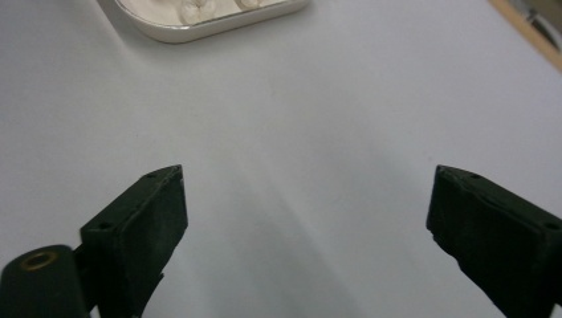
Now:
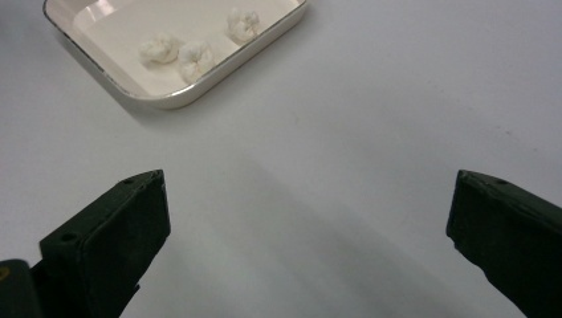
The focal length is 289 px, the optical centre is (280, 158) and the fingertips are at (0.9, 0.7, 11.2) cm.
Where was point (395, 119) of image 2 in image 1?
[352, 120]
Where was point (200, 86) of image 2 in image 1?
[196, 30]
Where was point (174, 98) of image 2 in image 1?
[167, 31]
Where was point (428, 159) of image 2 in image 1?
[367, 158]
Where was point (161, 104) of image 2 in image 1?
[153, 31]
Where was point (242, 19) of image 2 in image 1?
out of view
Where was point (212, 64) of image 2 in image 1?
[212, 15]
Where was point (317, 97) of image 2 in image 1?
[295, 80]
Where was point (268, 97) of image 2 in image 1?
[253, 65]
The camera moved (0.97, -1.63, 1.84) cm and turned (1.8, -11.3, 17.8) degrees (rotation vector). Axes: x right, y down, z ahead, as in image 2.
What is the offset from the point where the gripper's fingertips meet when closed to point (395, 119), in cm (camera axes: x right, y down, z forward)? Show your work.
Same point in image 1: (352, 120)
Lens distortion: small
Without the rotation = (352, 120) rotated by (-1.8, 11.3, -17.8) degrees = (400, 96)
Shift in y = 96 - 119 = -23 px
Pixels from centre = 96 - 158 = -62 px
Depth = (focal length * move down - pixels from centre * move ahead) / shift = (289 * (-1.63) - (-62) * 1.84) / (-23) = (-471.07 - (-114.08)) / (-23) = -356.99 / (-23) = 15.5 cm
Right of the camera = (x - centre x) * depth / focal length = (395 - 280) * 15.5 / 289 = 6.2 cm
Down from the camera = (y - centre y) * depth / focal length = (119 - 158) * 15.5 / 289 = -2.1 cm
Offset = (right, down, depth) - fingertips = (6.2, -2.1, 15.5) - (0.9, 0.7, 11.2) = (5.3, -2.8, 4.3) cm
Between the fingers? no
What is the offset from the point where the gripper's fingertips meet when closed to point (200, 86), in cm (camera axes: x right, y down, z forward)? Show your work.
Same point in image 1: (196, 30)
Lens distortion: small
Without the rotation = (196, 30) rotated by (-1.8, 11.3, -17.8) degrees = (224, 68)
Shift in x = 224 - 200 = 24 px
Pixels from centre = 224 - 280 = -56 px
Depth = (focal length * move right - pixels from centre * move ahead) / shift = (289 * 0.97 - (-56) * 1.84) / 24 = (280.33 - (-103.04)) / 24 = 383.37 / 24 = 16.0 cm
Right of the camera = (x - centre x) * depth / focal length = (200 - 280) * 16.0 / 289 = -4.4 cm
Down from the camera = (y - centre y) * depth / focal length = (86 - 158) * 16.0 / 289 = -4.0 cm
Offset = (right, down, depth) - fingertips = (-4.4, -4.0, 16.0) - (0.9, 0.7, 11.2) = (-5.3, -4.7, 4.8) cm
Between the fingers? no
